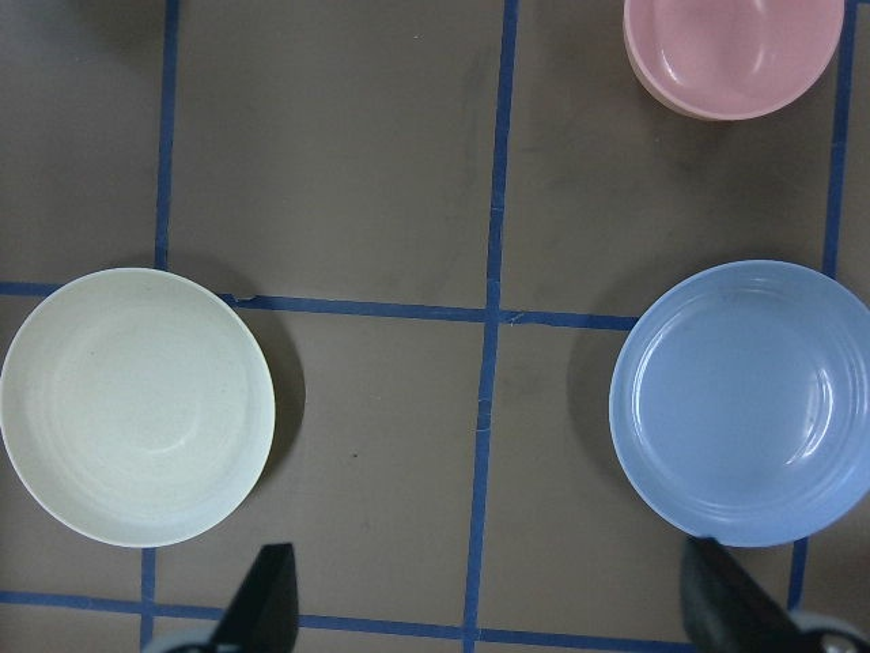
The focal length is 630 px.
From the look of it, the blue plate seen at (740, 402) is 0.456 metres from the camera.
Only counting the approach direction, the cream plate seen at (137, 404) is forward of the fingertip plane by 0.307 metres.
Relative to the gripper, the blue plate seen at (740, 402) is on the right.
With respect to the fingers, the cream plate seen at (137, 404) is located on the left.
